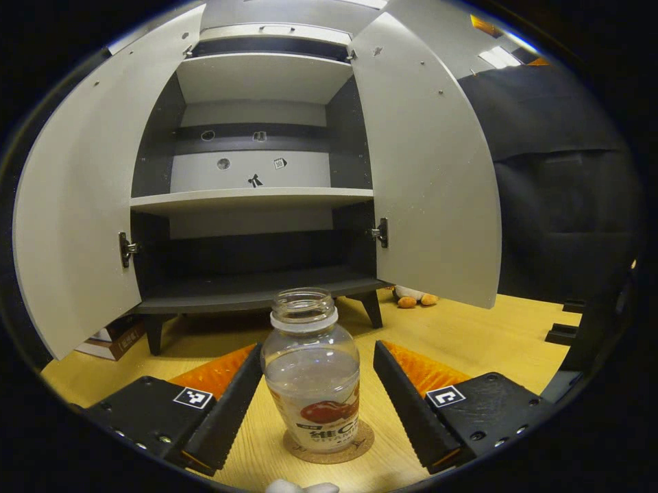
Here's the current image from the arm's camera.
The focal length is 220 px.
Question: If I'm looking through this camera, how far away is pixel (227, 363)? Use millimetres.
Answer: 108 mm

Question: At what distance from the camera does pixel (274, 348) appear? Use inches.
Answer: 4.4 in

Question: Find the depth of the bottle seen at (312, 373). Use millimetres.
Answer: 100 mm

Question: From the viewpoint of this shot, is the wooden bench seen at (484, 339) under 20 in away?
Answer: Yes

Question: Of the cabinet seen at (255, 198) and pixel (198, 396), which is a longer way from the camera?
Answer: The cabinet seen at (255, 198)

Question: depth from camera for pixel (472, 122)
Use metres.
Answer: 0.174 m

